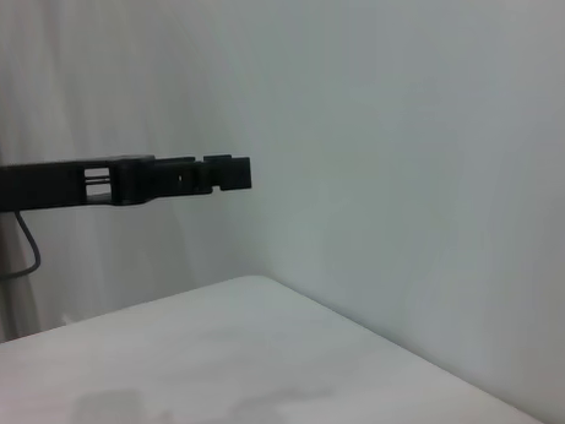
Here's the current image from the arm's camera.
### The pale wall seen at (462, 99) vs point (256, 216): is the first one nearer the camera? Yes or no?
Yes.

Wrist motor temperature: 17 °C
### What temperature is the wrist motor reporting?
The wrist motor is reporting 17 °C.

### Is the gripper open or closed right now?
Can't tell from this view

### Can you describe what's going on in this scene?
A black mechanical-looking part reaches in from the left over an empty white surface, with a thin dark cable hanging below it. Pale, plain walls or sheets surround the area. Nothing is sitting on the part of the surface that can be seen.

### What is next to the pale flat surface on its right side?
A plain pale wall is next to it.

